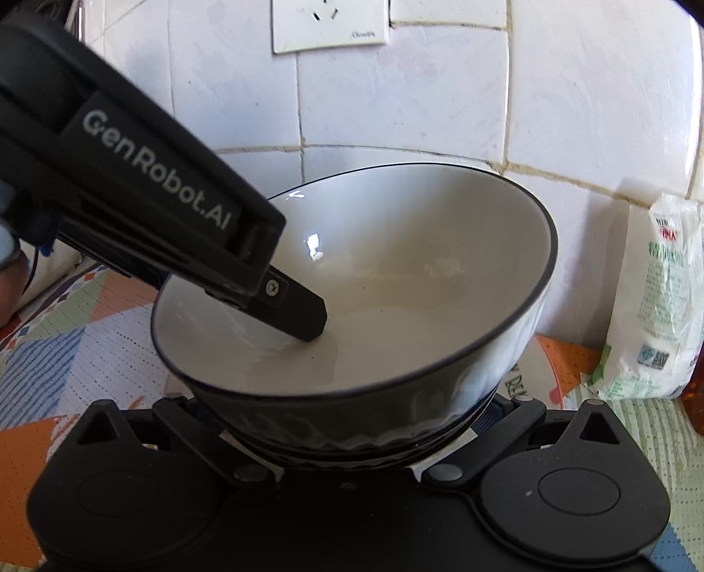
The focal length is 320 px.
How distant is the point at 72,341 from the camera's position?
0.238 m

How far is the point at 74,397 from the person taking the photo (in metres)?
0.186

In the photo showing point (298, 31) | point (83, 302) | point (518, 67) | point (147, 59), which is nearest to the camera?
point (518, 67)

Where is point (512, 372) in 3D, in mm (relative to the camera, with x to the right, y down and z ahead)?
(93, 38, 163)

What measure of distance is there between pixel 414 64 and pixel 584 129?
0.392ft

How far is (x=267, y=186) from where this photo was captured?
0.896 feet

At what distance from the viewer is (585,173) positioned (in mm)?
161

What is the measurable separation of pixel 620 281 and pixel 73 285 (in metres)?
0.568

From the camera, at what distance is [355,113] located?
0.207 meters

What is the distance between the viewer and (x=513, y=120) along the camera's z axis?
166 mm

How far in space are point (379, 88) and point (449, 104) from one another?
4.9cm

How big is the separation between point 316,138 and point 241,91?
85mm

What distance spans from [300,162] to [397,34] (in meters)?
0.130

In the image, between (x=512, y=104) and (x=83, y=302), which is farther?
(x=83, y=302)

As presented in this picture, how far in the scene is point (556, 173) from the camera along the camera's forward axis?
0.172 meters

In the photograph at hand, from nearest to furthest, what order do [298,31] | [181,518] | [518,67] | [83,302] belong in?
[181,518]
[518,67]
[298,31]
[83,302]

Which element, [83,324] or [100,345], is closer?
[100,345]

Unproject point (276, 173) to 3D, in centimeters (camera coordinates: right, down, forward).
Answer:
(-6.1, -11.2, 26.1)

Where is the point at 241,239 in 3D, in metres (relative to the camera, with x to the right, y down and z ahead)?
(-0.023, -0.014, 0.066)

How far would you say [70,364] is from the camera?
214 mm

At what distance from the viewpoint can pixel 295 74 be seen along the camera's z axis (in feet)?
0.665

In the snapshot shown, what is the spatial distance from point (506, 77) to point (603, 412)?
19.4cm

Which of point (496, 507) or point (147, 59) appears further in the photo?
point (147, 59)
